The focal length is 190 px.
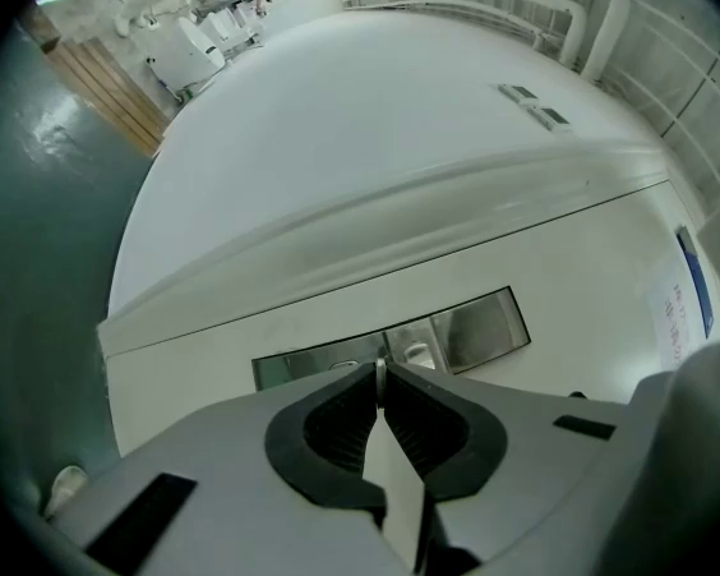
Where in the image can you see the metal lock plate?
[461, 328]

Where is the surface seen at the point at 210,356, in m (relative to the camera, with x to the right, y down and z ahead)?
(-0.230, 0.109, 0.254)

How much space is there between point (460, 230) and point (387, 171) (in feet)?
0.410

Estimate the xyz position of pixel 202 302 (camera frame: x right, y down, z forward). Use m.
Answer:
(-0.253, 0.027, 0.268)

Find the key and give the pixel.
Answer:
(382,372)

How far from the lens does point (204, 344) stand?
261 millimetres

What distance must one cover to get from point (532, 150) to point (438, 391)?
35.9 centimetres

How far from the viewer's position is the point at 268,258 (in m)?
0.245

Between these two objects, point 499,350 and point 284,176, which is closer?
point 499,350

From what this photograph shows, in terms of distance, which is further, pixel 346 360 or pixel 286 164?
pixel 286 164

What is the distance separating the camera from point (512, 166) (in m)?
0.189

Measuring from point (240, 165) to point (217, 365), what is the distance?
40.1 cm

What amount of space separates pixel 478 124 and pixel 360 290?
1.207ft

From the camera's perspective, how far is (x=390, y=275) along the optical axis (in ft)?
0.721

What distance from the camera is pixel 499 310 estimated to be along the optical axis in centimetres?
17.7

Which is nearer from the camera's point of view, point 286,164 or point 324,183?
point 324,183

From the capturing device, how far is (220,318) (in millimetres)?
262

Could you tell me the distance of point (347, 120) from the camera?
308 mm

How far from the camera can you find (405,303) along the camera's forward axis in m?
0.210
